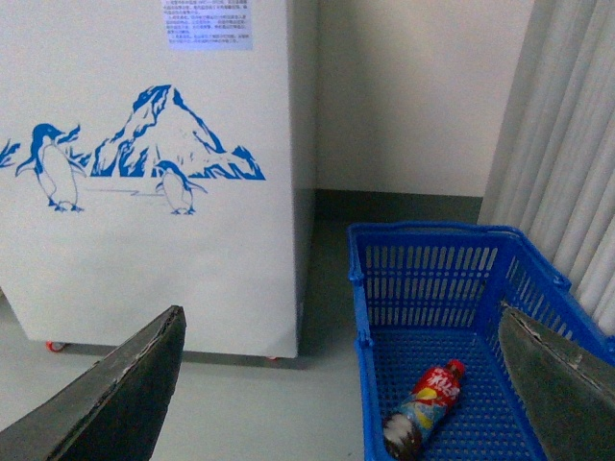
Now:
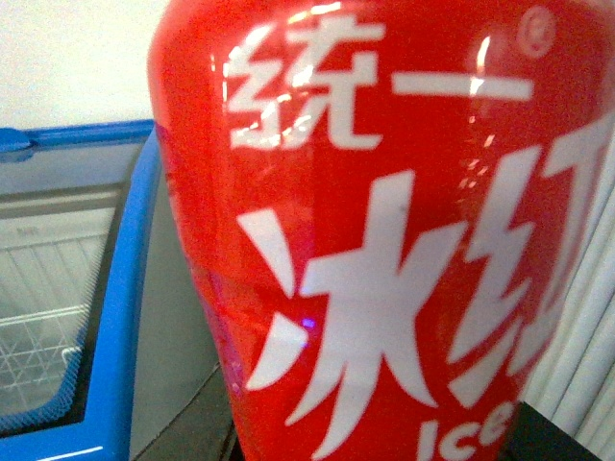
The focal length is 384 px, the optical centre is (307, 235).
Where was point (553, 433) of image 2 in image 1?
on the gripper
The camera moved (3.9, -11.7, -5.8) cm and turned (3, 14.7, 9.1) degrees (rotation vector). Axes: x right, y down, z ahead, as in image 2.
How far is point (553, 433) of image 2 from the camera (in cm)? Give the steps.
Match in image 1: it moves with the camera, so can't triangulate
Depth by eye: about 6.3 cm
